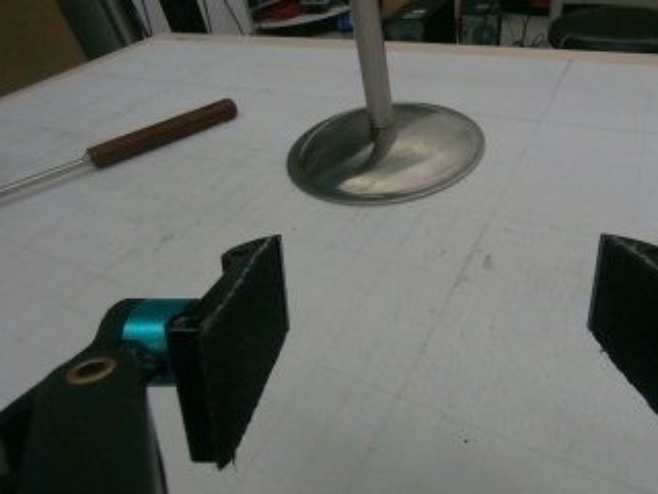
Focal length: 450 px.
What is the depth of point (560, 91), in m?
0.38
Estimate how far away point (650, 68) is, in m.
0.39
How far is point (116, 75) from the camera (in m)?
0.55
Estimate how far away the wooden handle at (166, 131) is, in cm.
36.4
